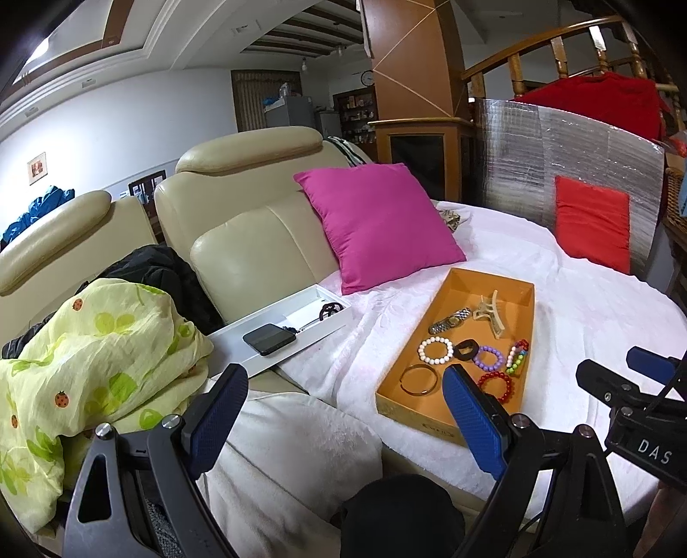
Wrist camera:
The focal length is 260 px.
Report the point-to-point distance between the surface at (x=466, y=137) and the surface at (x=482, y=262). Reply in plain English. The segment joining the surface at (x=466, y=137) and the surface at (x=482, y=262) has a length of 69.0 cm.
Distance of the surface at (x=278, y=320) from the lens? Reply in plain English. The surface at (x=278, y=320) has a depth from the camera of 58.9 cm.
How far is the surface at (x=215, y=85) from where the picture was taken? Reply in plain English. Looking through the camera, the surface at (x=215, y=85) is about 289.9 cm away.
what is distance of the surface at (x=466, y=137) to the camera
Reply in plain English. The surface at (x=466, y=137) lies at roughly 96.6 cm from the camera.
distance from camera to the surface at (x=311, y=360)? Reply in plain English. The camera sees the surface at (x=311, y=360) at a depth of 51.0 cm.
does the surface at (x=482, y=262) sit closer to the lens than the surface at (x=477, y=408) does
Return a boolean. False
Tell me the distance from the camera to the surface at (x=473, y=432). Reply in plain English. The z-distance from the camera to the surface at (x=473, y=432) is 7.9 cm.
